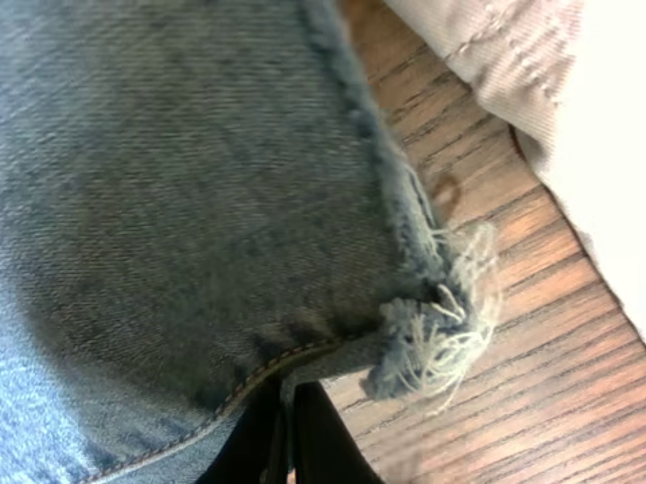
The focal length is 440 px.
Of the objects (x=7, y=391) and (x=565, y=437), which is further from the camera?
(x=565, y=437)

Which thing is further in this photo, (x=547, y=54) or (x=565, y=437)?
(x=565, y=437)

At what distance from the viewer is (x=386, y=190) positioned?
0.244 feet

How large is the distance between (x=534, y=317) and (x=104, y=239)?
0.084 m

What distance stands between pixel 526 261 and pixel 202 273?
6.0cm

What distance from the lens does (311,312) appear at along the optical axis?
83 mm

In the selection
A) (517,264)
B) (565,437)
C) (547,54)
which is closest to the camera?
(547,54)

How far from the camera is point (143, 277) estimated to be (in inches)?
3.01

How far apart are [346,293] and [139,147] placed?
0.145 ft

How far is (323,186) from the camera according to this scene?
7.3 centimetres

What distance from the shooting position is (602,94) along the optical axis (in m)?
0.068

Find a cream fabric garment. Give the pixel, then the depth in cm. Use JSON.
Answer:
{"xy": [536, 94], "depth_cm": 6.7}

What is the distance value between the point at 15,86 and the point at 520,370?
4.24 inches

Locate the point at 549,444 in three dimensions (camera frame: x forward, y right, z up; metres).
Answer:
(0.110, 0.055, -0.049)

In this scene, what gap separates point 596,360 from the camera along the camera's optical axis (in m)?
0.098

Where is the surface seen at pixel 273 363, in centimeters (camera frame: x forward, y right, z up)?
(8.7, -1.0, -2.4)

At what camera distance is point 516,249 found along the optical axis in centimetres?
8.3

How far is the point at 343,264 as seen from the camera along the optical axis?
8.0cm
